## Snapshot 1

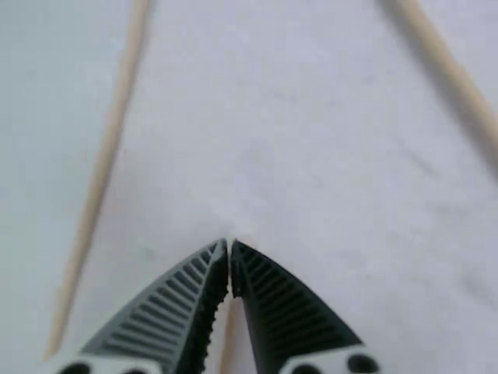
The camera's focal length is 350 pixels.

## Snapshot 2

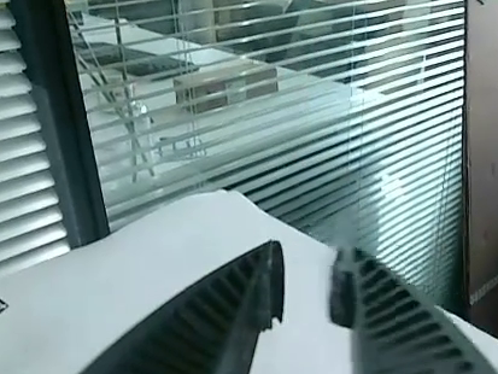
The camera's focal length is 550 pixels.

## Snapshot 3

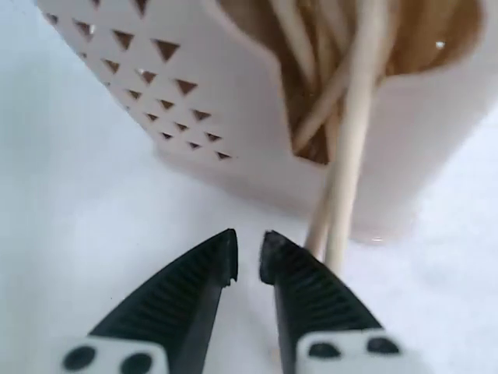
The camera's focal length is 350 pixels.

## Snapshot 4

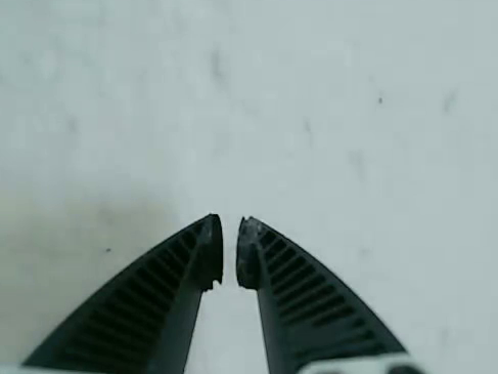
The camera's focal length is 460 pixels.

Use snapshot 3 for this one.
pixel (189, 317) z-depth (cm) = 9
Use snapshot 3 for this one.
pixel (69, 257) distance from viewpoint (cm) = 20
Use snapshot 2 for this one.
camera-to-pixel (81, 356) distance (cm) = 50
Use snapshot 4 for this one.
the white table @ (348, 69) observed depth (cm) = 18
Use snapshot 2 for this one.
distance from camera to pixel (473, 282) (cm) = 119
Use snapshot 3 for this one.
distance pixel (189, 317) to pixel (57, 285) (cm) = 14
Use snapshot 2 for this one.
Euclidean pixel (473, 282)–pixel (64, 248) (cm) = 89
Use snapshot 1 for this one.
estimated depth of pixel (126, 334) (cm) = 9
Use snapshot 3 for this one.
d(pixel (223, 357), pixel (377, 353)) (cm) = 11
